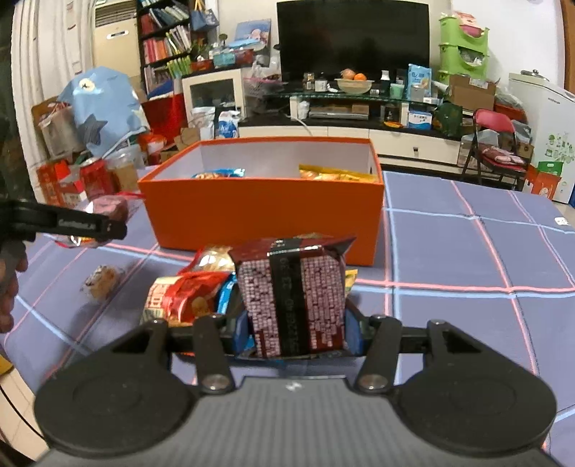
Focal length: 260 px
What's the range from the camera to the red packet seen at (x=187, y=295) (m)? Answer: 0.212 m
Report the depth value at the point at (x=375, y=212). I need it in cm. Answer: 25.4 cm
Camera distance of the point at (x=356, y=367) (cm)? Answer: 19.9 cm
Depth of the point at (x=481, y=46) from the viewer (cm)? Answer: 113.7 cm
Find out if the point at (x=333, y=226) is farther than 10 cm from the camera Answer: yes
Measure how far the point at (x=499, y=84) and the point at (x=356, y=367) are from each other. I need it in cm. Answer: 225.3 cm
